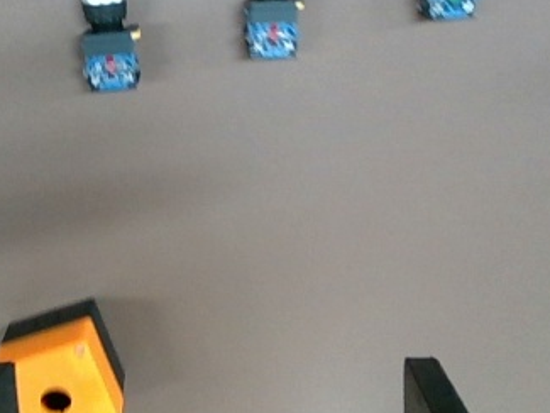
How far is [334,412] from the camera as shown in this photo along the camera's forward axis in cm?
59.5

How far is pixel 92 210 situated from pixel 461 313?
32.1 centimetres

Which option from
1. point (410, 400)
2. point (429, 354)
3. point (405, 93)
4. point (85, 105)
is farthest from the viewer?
point (429, 354)

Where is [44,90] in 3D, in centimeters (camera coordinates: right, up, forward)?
(-16.3, 8.2, 45.3)

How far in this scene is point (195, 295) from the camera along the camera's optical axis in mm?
531

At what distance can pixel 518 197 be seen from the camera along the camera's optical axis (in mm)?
545

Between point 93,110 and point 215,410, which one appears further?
point 215,410

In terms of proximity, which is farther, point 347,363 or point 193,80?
point 347,363

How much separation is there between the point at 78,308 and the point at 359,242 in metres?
0.226

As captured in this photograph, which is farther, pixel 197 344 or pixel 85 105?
pixel 197 344

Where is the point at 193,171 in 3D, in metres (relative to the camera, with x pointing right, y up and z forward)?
(-0.061, 0.027, 0.493)

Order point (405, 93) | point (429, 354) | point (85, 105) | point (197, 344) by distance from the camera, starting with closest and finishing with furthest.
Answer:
1. point (85, 105)
2. point (405, 93)
3. point (197, 344)
4. point (429, 354)

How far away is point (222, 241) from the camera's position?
517 mm

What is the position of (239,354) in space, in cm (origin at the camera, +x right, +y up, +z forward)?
(-3.0, -12.1, 55.7)

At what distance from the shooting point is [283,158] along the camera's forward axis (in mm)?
500

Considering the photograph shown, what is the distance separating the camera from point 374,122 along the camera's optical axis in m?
0.501

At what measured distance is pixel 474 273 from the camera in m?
0.566

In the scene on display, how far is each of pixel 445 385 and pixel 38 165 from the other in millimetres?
398

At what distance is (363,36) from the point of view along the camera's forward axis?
0.475m

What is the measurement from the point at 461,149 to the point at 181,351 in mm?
277

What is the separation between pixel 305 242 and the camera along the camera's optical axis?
0.529 meters

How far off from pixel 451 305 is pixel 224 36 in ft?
0.982
